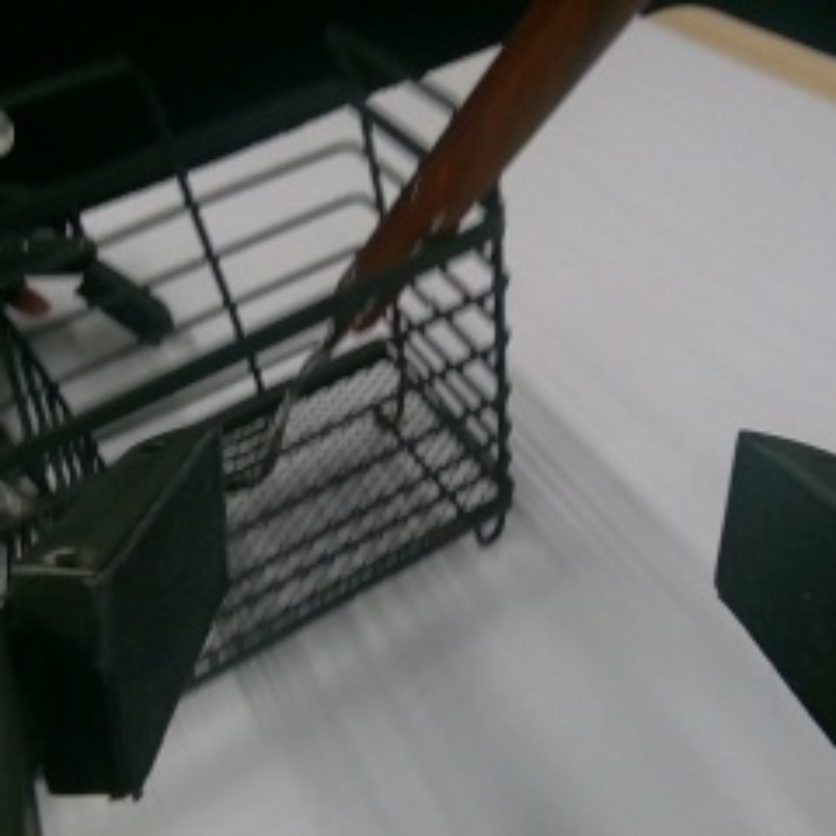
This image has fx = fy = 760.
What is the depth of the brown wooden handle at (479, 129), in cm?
13.0
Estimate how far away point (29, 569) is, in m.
0.07
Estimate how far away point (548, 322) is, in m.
0.31
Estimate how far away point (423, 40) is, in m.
1.01
